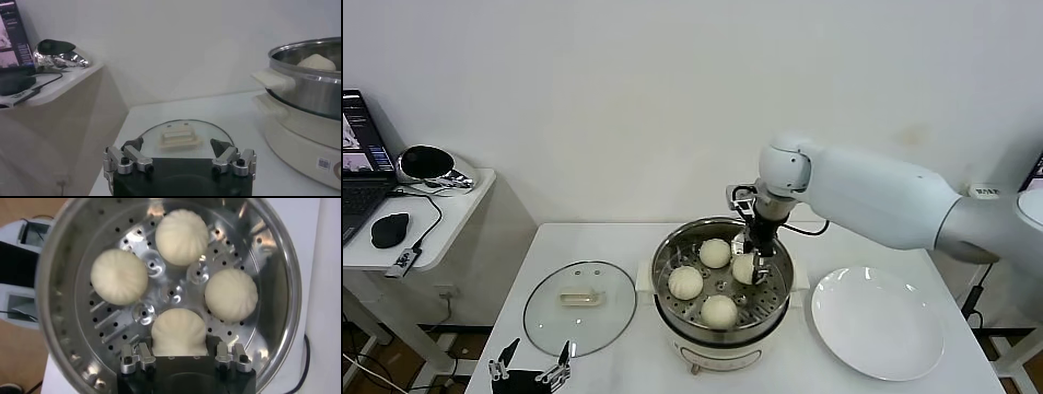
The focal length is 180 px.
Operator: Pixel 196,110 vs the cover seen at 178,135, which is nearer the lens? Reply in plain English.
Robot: Of pixel 196,110 and the cover seen at 178,135, nearest the camera position is the cover seen at 178,135.
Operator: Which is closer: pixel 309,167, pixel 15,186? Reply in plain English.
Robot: Between pixel 309,167 and pixel 15,186, the one more in the foreground is pixel 309,167.
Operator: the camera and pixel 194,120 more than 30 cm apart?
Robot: yes
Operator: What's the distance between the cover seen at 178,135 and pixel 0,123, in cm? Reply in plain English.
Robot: The estimated distance from pixel 0,123 to the cover seen at 178,135 is 92.2 cm.
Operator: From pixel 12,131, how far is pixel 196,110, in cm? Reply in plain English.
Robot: Taking depth into account, pixel 12,131 and pixel 196,110 are 90.1 cm apart.
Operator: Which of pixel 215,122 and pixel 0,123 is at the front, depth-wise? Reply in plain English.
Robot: Looking at pixel 215,122 and pixel 0,123, the camera sits closer to pixel 215,122.
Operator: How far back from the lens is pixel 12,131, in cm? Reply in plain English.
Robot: The range from the camera to pixel 12,131 is 85.2 cm.
